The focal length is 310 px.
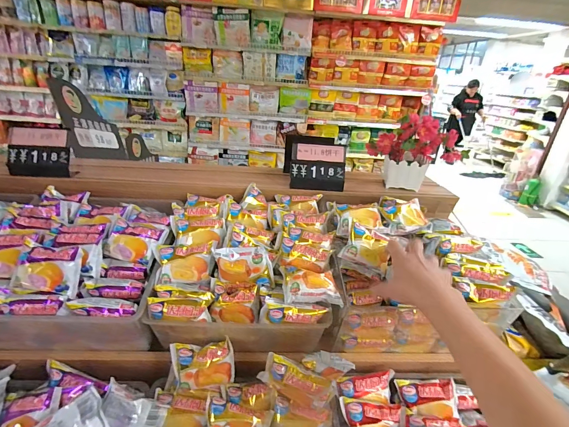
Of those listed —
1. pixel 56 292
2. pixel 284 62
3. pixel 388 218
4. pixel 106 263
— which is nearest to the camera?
pixel 56 292

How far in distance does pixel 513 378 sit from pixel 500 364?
15mm

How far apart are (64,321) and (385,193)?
667 millimetres

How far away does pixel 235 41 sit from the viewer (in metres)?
2.589

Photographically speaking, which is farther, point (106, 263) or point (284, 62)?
point (284, 62)

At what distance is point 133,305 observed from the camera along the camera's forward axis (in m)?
0.452

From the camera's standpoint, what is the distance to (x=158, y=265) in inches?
20.45

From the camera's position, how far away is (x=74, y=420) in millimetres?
386

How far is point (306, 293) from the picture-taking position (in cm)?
46.6

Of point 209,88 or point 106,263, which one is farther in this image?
point 209,88

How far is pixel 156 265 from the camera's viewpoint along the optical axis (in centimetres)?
52.1

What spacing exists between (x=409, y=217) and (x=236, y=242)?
0.337m

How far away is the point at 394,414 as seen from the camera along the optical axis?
484 millimetres

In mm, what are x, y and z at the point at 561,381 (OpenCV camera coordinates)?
(480, 291, 529)

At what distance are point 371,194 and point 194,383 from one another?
532 mm

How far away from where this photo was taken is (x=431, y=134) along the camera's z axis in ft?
2.173

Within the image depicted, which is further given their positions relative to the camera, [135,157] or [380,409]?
[135,157]

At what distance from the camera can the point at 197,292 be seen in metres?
0.498

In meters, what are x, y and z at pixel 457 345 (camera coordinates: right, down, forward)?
(0.187, 0.143, 0.330)

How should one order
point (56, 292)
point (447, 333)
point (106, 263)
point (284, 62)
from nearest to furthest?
1. point (447, 333)
2. point (56, 292)
3. point (106, 263)
4. point (284, 62)

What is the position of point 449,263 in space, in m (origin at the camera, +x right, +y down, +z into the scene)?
(0.269, 0.082, 0.499)

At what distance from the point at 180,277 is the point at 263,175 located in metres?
0.330

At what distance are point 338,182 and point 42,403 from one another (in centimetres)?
61.0
